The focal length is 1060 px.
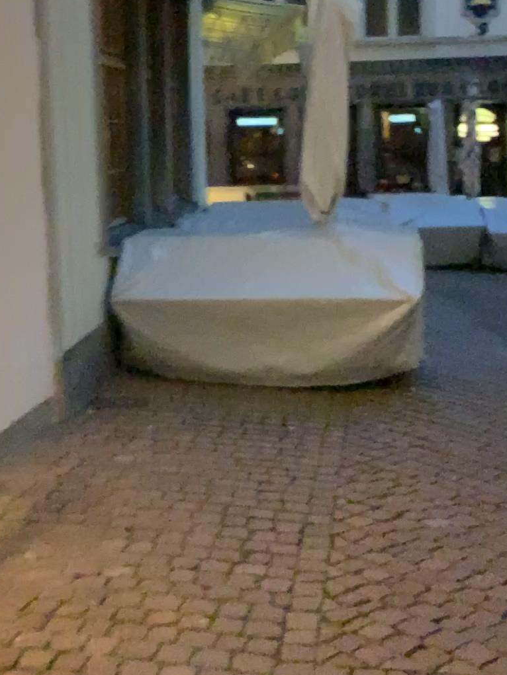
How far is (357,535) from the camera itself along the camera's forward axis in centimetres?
392

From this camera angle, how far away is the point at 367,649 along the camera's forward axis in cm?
303

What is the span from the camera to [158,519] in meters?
4.00

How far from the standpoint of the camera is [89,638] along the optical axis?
3.03 meters
